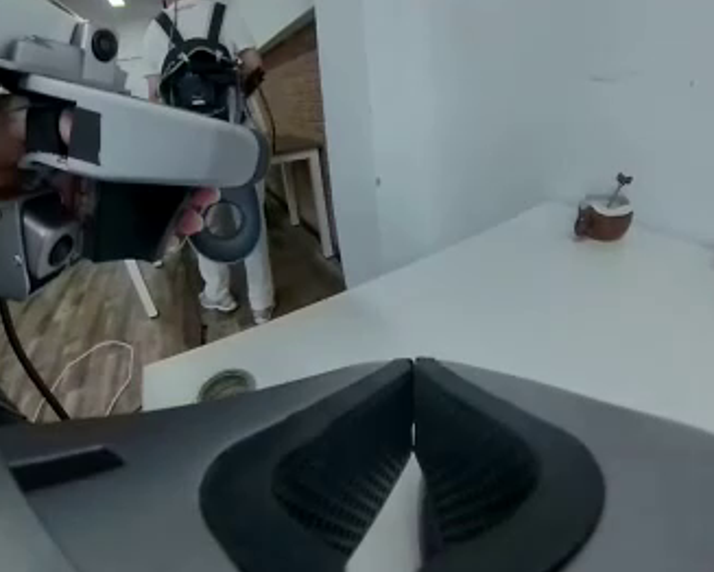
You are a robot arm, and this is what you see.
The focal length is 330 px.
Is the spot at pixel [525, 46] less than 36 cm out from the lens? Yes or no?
no
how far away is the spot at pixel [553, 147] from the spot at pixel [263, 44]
229.0 cm
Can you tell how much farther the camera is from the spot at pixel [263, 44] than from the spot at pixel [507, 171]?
120.7 cm
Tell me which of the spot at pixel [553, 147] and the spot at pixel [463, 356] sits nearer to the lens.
the spot at pixel [463, 356]
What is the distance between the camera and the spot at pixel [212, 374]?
39.3 cm
